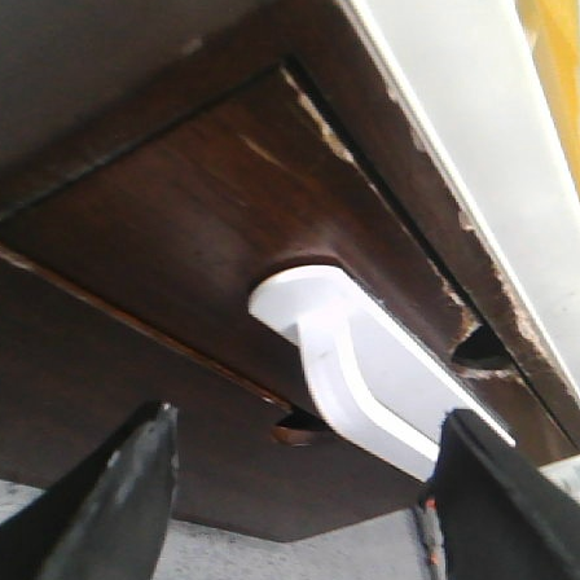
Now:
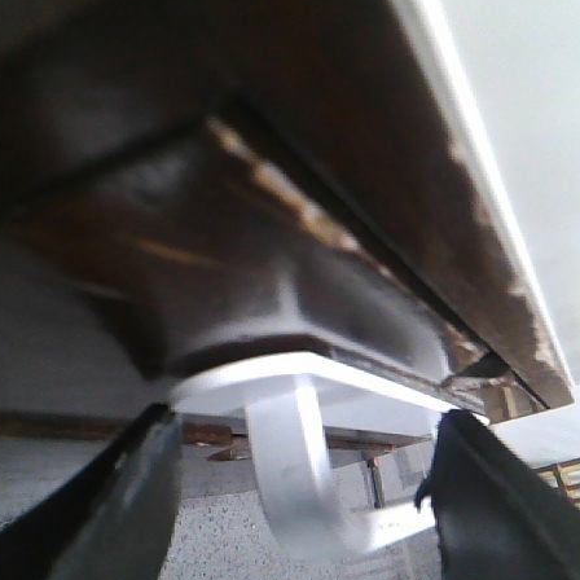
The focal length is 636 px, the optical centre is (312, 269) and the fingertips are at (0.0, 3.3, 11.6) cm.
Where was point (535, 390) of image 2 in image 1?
[544, 399]
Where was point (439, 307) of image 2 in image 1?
[418, 237]
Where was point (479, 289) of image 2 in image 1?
[436, 214]
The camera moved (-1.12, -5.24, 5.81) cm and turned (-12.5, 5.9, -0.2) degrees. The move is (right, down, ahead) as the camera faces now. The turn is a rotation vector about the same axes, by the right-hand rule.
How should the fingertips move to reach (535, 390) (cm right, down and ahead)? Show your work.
Match in image 1: (544, 399)
Lens distortion: small
Corrected for the turn = (544, 399) rotated by (12.5, -5.9, 0.2) degrees = (468, 257)
Shift in y = 257 − 390 = -133 px
Pixels from centre = 257 − 269 = -12 px
Depth = (focal length × move down − pixels from centre × move ahead) / shift = (636 × (-5.24) − (-12) × 5.81) / (-133) = (-3332.64 − (-69.72)) / (-133) = -3262.92 / (-133) = 24.5 cm
Right of the camera = (x − centre x) × depth / focal length = (535 − 312) × 24.5 / 636 = 8.6 cm
Down from the camera = (y − centre y) × depth / focal length = (390 − 269) × 24.5 / 636 = 4.7 cm
From the fingertips = (right, down, depth) − fingertips = (8.6, 4.7, 24.5) − (0.0, 3.3, 11.6) = (8.6, 1.4, 12.9) cm
Is that point where the fingertips would close? no
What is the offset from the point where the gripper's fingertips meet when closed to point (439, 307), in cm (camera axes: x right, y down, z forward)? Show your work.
Match in image 1: (418, 237)
Lens distortion: small
Corrected for the turn = (418, 237) rotated by (12.5, -5.9, 0.2) degrees = (354, 95)
Shift in y = 95 − 307 = -212 px
Pixels from centre = 95 − 269 = -174 px
Depth = (focal length × move down − pixels from centre × move ahead) / shift = (636 × (-5.24) − (-174) × 5.81) / (-212) = (-3332.64 − (-1010.94)) / (-212) = -2321.7 / (-212) = 11.0 cm
Right of the camera = (x − centre x) × depth / focal length = (439 − 312) × 11.0 / 636 = 2.2 cm
Down from the camera = (y − centre y) × depth / focal length = (307 − 269) × 11.0 / 636 = 0.7 cm
From the fingertips = (right, down, depth) − fingertips = (2.2, 0.7, 11.0) − (0.0, 3.3, 11.6) = (2.2, -2.6, -0.6) cm
Is that point where the fingertips would close? no
